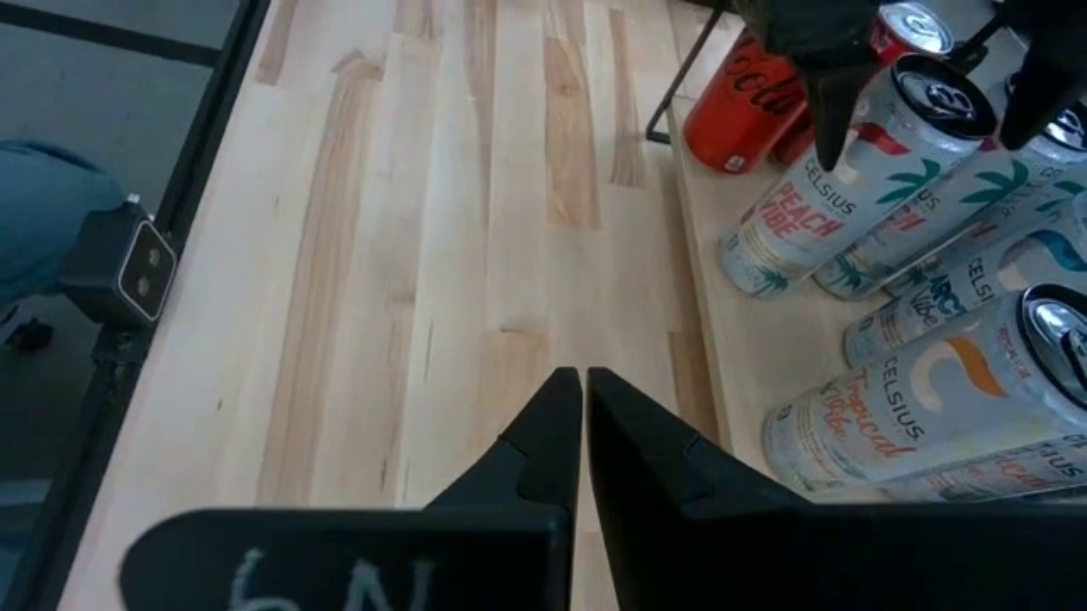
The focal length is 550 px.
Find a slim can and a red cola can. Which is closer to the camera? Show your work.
Slim can: at (1040, 255), depth ≈ 25.7 cm
Red cola can: at (749, 104), depth ≈ 36.0 cm
Compare the depths: 25.7 < 36.0
Answer: slim can
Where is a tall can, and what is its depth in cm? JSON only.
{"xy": [923, 116], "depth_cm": 24.5}
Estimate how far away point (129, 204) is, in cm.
28.8
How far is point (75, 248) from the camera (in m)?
0.266
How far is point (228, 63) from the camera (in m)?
0.407
